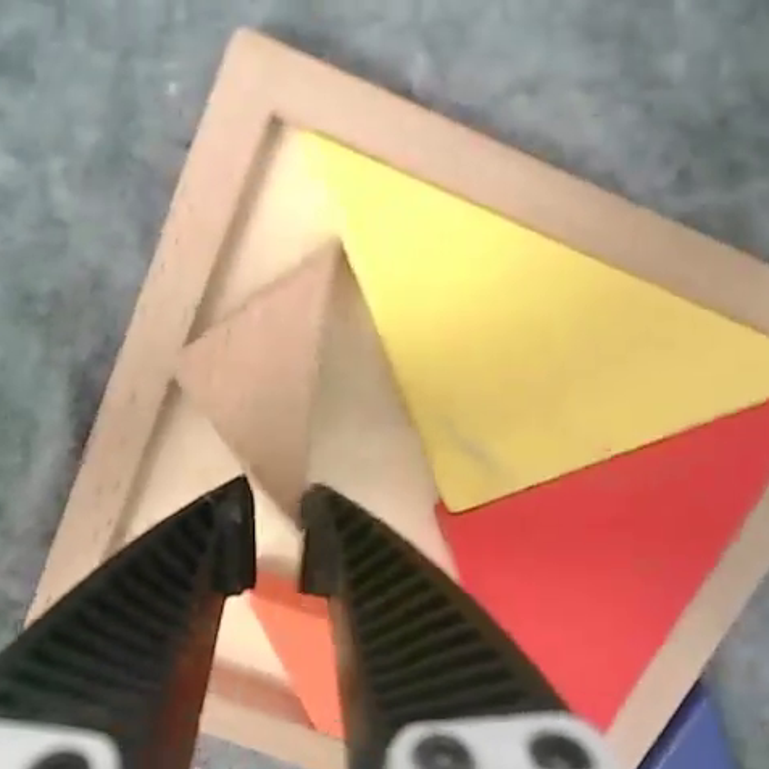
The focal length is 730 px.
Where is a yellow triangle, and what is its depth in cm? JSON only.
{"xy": [544, 361], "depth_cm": 12.2}
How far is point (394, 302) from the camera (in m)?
0.121
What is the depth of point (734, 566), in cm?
13.0
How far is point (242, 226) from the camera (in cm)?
12.1
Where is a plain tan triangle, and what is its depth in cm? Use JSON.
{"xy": [249, 371], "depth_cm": 12.2}
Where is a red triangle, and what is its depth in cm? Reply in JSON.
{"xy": [586, 563], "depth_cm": 13.0}
